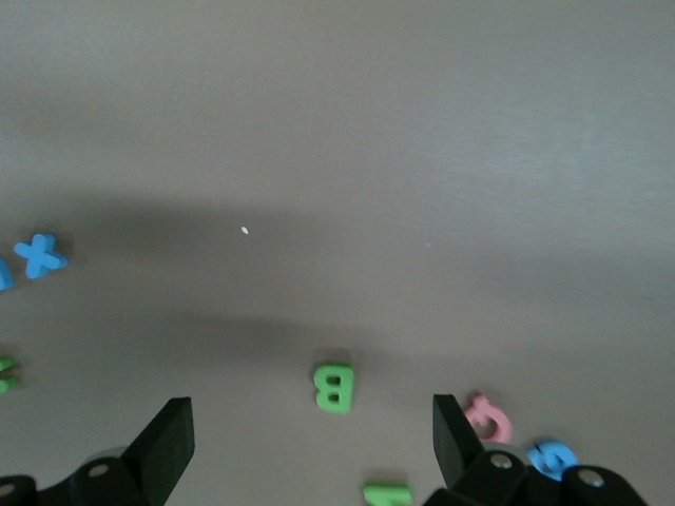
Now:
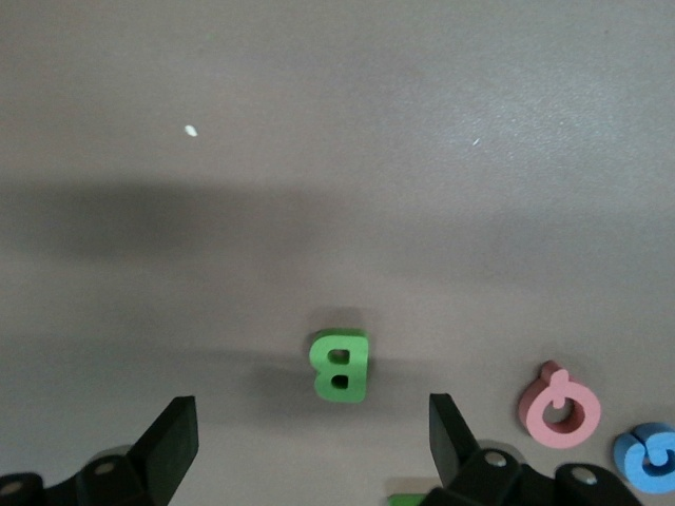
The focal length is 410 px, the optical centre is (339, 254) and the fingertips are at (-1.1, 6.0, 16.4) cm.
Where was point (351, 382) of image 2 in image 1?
[341, 398]
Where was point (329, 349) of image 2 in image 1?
[327, 375]
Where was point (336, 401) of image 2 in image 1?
[330, 412]
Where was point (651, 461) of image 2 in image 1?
[545, 463]
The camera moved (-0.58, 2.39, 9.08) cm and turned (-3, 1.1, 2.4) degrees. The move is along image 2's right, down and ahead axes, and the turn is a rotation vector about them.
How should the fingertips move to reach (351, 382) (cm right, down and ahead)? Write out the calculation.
In image 1: (341, 398)
Lens distortion: small, but the point shifts too little to triangulate reliably
Depth by eye ~ 17.6 cm
Right of the camera = (x - centre x) * depth / focal length = (351 - 339) * 17.6 / 410 = 0.5 cm
Down from the camera = (y - centre y) * depth / focal length = (382 - 254) * 17.6 / 410 = 5.5 cm
Offset = (right, down, depth) - fingertips = (0.5, 5.5, 17.6) - (-1.1, 6.0, 16.4) = (1.6, -0.5, 1.2) cm
Between the fingers? maybe
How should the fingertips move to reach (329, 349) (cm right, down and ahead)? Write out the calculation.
In image 1: (327, 375)
Lens distortion: small
Corrected for the turn = (327, 375) rotated by (3, -1.1, -2.4) degrees = (324, 353)
Disparity in x = 324 - 329 = -5 px, too small to triangulate
Depth by eye ~ 17.4 cm
Right of the camera = (x - centre x) * depth / focal length = (329 - 339) * 17.4 / 410 = -0.4 cm
Down from the camera = (y - centre y) * depth / focal length = (349 - 254) * 17.4 / 410 = 4.0 cm
Offset = (right, down, depth) - fingertips = (-0.4, 4.0, 17.4) - (-1.1, 6.0, 16.4) = (0.7, -2.0, 1.0) cm
Between the fingers? maybe
